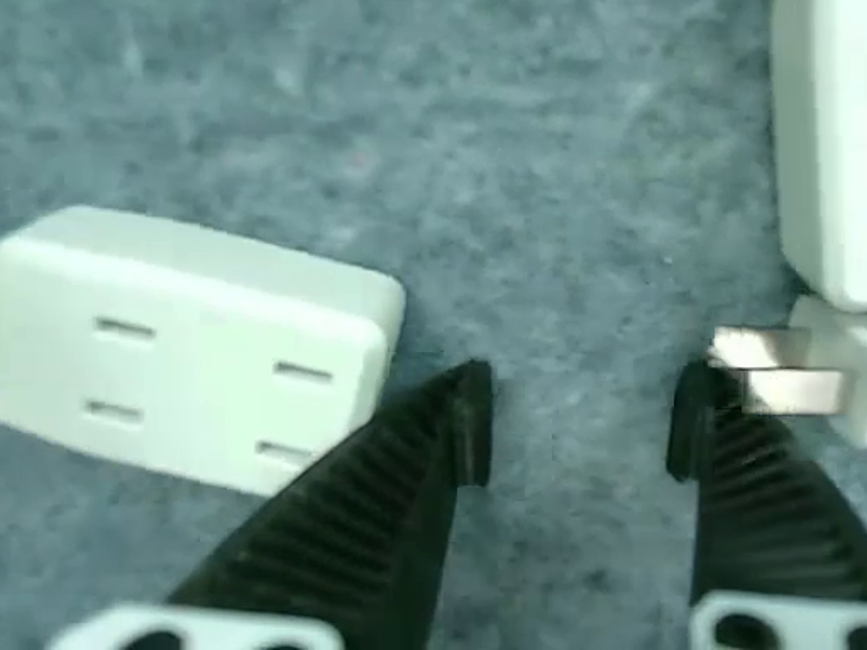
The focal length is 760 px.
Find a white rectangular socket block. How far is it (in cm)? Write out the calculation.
Pixel: (204, 354)
Opposite edges: (150, 467), (209, 231)
Span in pixels = √((209 - 150)² + (467 - 231)²) = 243 px
Actual span ≈ 4.0 cm
Distance from the camera = focal length · actual span / span in pixels = 760 · 4.0 / 243 = 12.5 cm
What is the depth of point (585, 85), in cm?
11.8
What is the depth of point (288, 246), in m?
0.127
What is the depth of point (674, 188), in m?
0.123
